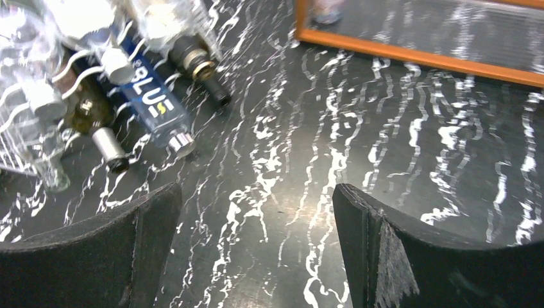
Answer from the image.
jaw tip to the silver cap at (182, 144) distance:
0.288 m
